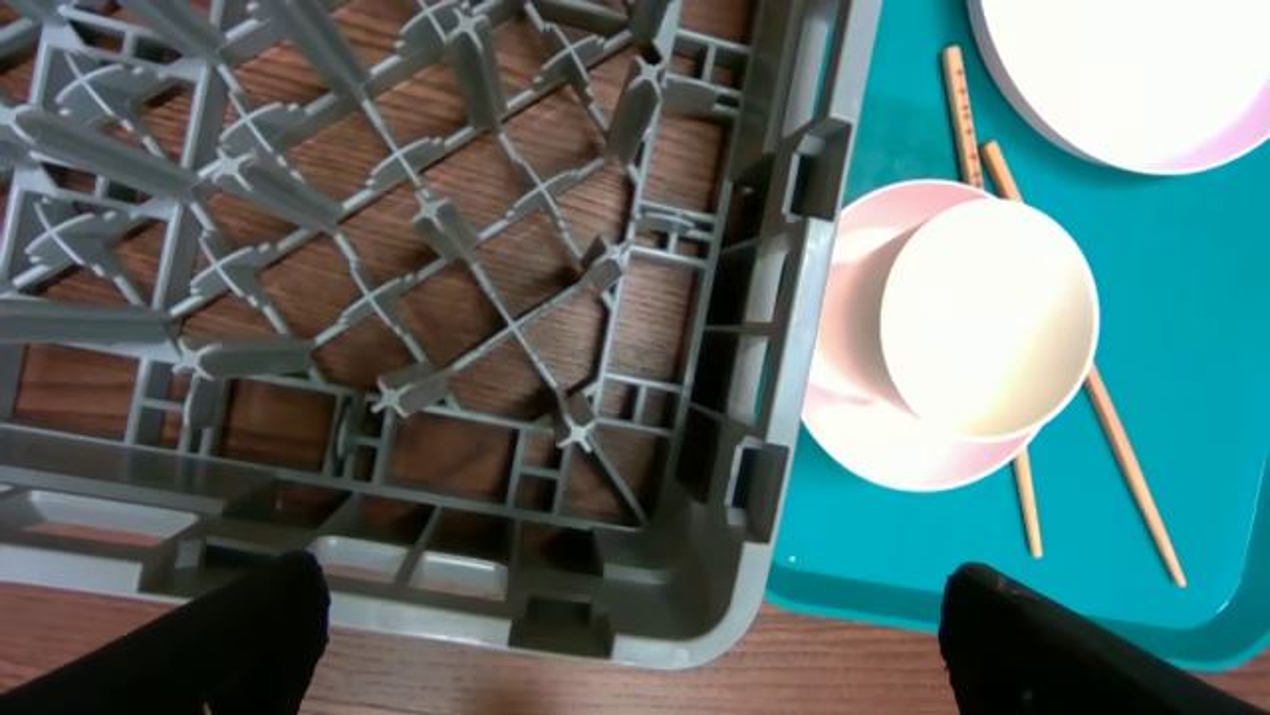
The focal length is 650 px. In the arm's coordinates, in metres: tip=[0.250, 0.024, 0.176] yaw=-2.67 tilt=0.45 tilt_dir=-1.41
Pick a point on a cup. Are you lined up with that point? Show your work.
Cup: pixel (987, 322)
Going straight down, the gripper lands at: (576, 439)
Gap right in the image: about 0.130 m
Gap up in the image: about 0.045 m
Image right, in the arm's axes = (cos(yaw), sin(yaw)) = (cos(-2.67), sin(-2.67)) = (-0.891, -0.454)
Image up, in the arm's axes = (-sin(yaw), cos(yaw)) = (0.454, -0.891)
Move = gap right * image right + gap up * image up = 0.130 * (-0.891, -0.454) + 0.045 * (0.454, -0.891) = (-0.095, -0.099) m
New position = tip + move = (0.250, 0.024) + (-0.095, -0.099) = (0.155, -0.075) m
Length of the move = sqrt((-0.095)^2 + (-0.099)^2) = 0.137 m
Lined up (within 0.02 m)? 0.137 >= 0.02, so no
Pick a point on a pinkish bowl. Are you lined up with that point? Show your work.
Pinkish bowl: pixel (874, 426)
Going straight down, the gripper lands at: (576, 439)
Gap right in the image: about 0.118 m
Gap up in the image: about 0.005 m
Image right, in the arm's axes = (cos(yaw), sin(yaw)) = (cos(-2.67), sin(-2.67)) = (-0.891, -0.454)
Image up, in the arm's axes = (-sin(yaw), cos(yaw)) = (0.454, -0.891)
Move = gap right * image right + gap up * image up = 0.118 * (-0.891, -0.454) + 0.005 * (0.454, -0.891) = (-0.103, -0.058) m
New position = tip + move = (0.250, 0.024) + (-0.103, -0.058) = (0.147, -0.034) m
Length of the move = sqrt((-0.103)^2 + (-0.058)^2) = 0.118 m
Lined up (within 0.02 m)? 0.118 >= 0.02, so no
